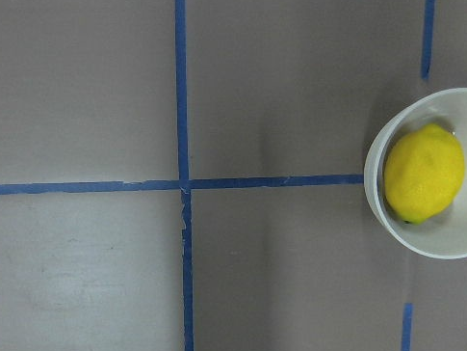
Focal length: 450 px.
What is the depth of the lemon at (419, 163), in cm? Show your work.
Actual span ≈ 7.9 cm
Edge pixels: (405, 135), (442, 210)
Span in the image = √((442 − 405)² + (210 − 135)²) = 84 px
Depth = focal length × actual span / span in the image = 450 × 7.9 / 84 = 42.3 cm
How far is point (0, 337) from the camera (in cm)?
48.0
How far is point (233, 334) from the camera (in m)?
0.486
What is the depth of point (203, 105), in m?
0.445
